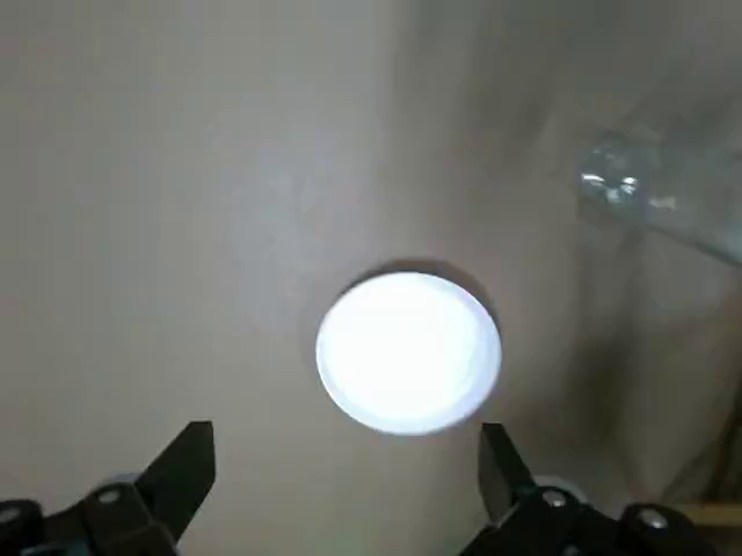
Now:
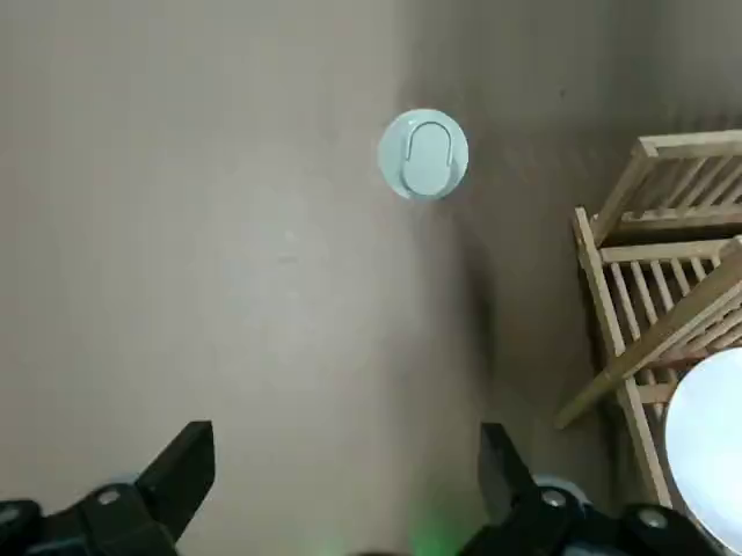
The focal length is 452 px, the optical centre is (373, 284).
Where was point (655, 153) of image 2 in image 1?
out of view
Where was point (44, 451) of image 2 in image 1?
[54, 404]
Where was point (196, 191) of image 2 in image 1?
[339, 149]
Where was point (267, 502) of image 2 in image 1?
[298, 517]
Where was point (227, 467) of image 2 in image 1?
[265, 472]
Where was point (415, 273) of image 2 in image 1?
[563, 316]
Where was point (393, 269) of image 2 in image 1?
[541, 304]
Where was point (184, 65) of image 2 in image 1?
out of view
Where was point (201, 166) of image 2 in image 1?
[356, 119]
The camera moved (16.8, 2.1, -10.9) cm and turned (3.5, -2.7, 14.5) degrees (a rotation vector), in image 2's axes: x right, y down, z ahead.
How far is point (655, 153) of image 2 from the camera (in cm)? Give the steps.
In image 1: out of view, so can't triangulate
Estimated depth ≈ 39.8 cm
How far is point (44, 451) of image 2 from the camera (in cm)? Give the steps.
In image 1: (54, 404)
Lens distortion: small
Without the rotation = (54, 404) rotated by (-3.5, 2.7, -14.5) degrees = (121, 503)
Shift in x = 121 − 44 = 77 px
Pixels from centre = 121 − 373 = -252 px
Depth = (focal length × move right − pixels from centre × move ahead) / shift = (452 × 16.8 − (-252) × (-10.9)) / 77 = (7593.6 − 2746.8) / 77 = 4846.8 / 77 = 62.9 cm
